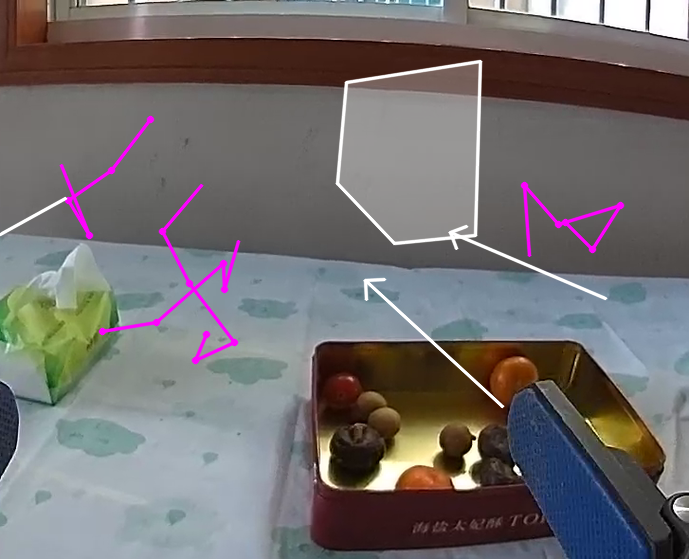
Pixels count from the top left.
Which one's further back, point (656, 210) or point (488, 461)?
Point (656, 210).
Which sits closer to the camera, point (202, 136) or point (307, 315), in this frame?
Point (307, 315).
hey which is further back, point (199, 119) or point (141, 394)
Point (199, 119).
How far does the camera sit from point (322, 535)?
32.9 cm.
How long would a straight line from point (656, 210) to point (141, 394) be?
78.0 cm.
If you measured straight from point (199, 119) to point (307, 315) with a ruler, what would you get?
38.6 cm.
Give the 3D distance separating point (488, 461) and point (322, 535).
12.9 cm.
